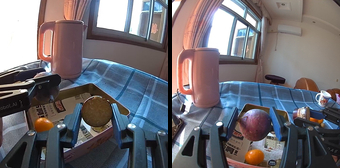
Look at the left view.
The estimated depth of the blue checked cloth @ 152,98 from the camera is 12.5 inches.
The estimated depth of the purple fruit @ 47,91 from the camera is 5.2 inches.
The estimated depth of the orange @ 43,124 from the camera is 6.4 inches.
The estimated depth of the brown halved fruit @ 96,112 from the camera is 4.0 inches.
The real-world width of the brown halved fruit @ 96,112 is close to 1.3 inches.
